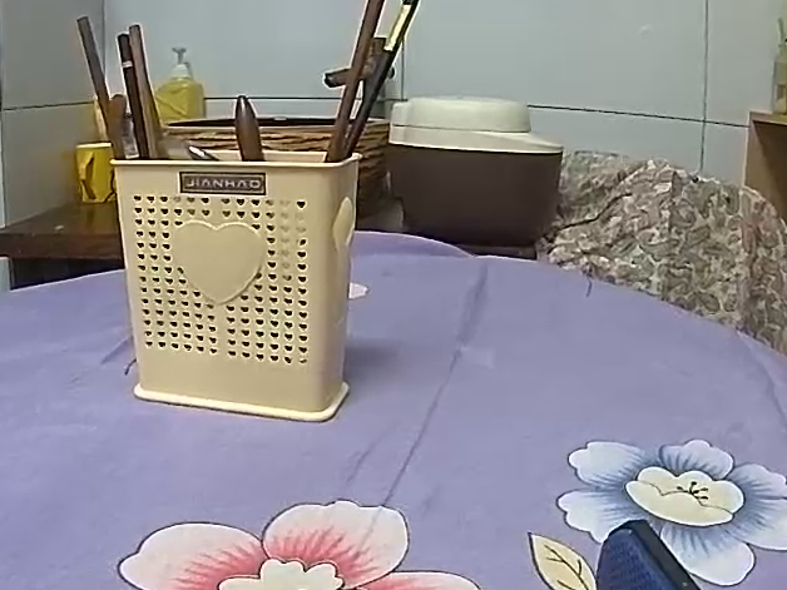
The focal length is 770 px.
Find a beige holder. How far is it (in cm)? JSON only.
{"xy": [236, 254], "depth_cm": 44.2}
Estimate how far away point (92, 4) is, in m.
1.378
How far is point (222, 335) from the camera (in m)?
0.463
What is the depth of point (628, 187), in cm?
94.8
